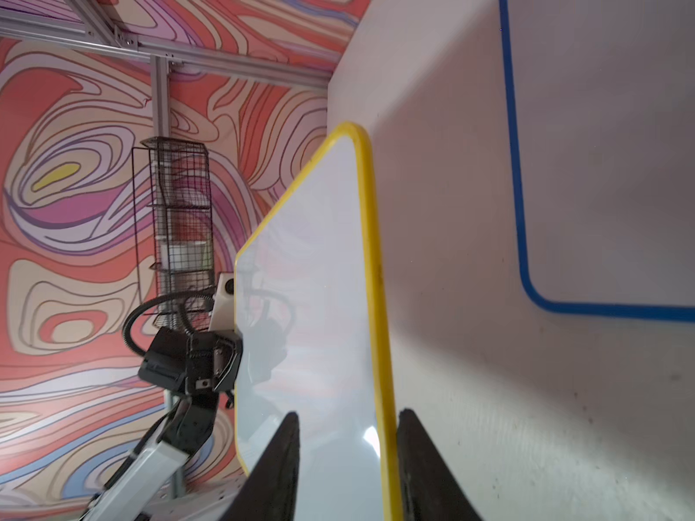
Query: what is distance of the spot at (485, 353) to the camera
Result: approx. 20.8 cm
Query: camera to the spot at (48, 432) distance pls
Result: approx. 66.6 cm
Query: Give the pixel coordinates of the blue-rimmed whiteboard.
Result: (648, 157)
